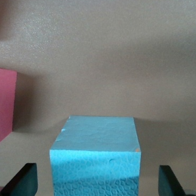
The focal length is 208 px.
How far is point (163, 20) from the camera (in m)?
0.169
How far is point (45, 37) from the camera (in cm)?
17.4
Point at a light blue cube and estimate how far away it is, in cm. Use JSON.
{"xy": [96, 167], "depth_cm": 13.2}
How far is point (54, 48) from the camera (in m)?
0.176
